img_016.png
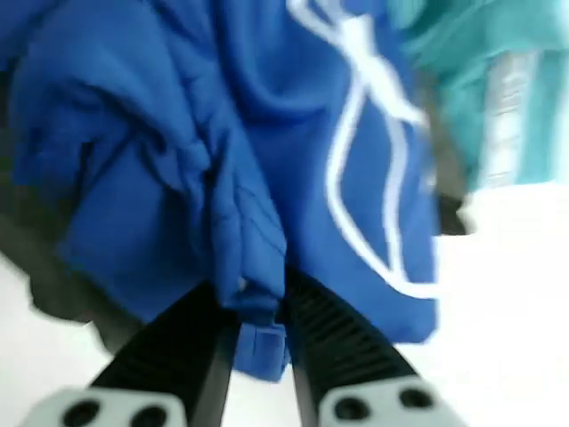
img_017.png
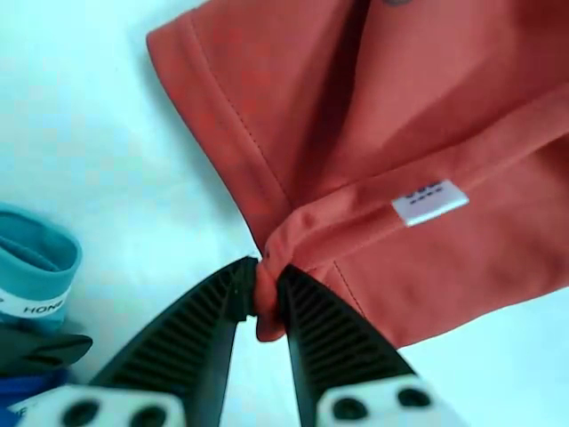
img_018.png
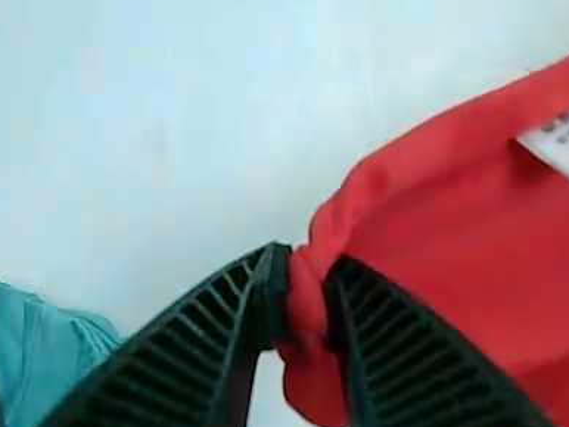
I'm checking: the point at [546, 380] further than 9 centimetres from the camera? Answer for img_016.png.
Yes
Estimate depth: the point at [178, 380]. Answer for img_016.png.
8.1 centimetres
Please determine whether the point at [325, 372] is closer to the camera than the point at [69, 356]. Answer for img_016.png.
Yes
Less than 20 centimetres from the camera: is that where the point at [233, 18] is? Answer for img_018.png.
No
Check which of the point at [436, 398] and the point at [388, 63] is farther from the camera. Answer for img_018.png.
The point at [388, 63]
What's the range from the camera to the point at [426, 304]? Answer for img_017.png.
17.0 centimetres
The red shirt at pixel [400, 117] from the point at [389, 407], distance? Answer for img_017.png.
10.2 centimetres
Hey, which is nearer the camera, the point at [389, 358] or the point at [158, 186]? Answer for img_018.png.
The point at [389, 358]
